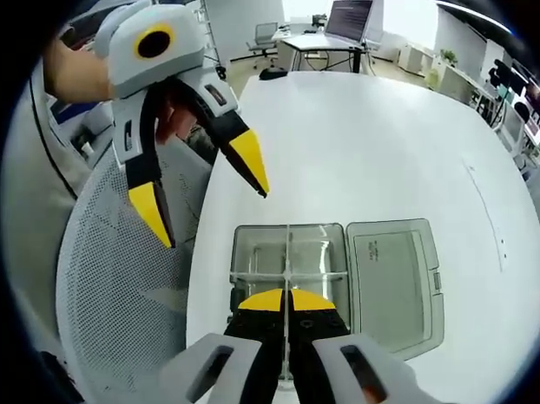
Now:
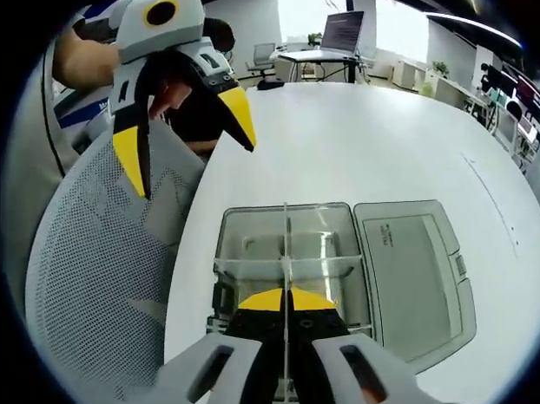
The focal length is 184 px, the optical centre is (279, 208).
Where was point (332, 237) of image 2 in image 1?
[328, 246]
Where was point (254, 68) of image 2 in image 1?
[256, 47]
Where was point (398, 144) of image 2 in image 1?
[399, 149]
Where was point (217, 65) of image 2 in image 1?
[224, 101]
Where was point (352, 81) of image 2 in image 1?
[356, 70]
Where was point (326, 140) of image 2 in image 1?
[328, 144]
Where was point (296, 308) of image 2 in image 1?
on the gripper
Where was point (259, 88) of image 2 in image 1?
[261, 78]
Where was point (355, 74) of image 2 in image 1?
[360, 62]
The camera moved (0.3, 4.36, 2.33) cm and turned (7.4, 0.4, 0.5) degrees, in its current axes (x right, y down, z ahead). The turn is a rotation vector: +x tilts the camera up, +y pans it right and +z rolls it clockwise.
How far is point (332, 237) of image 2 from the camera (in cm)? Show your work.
Match in image 1: (328, 246)
Lens distortion: small
Without the rotation = (328, 246) rotated by (-7.4, -0.4, -0.5) degrees = (329, 271)
Shift in y = 271 - 237 = 34 px
Pixels from centre = 271 - 208 = 63 px
Depth = (focal length × move down - pixels from centre × move ahead) / shift = (184 × 4.36 - 63 × 2.33) / 34 = (802.24 - 146.79) / 34 = 655.45 / 34 = 19.3 cm
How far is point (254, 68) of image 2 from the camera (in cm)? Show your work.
Match in image 1: (256, 47)
Lens distortion: too large to triangulate
Estimated depth ≈ 266.6 cm
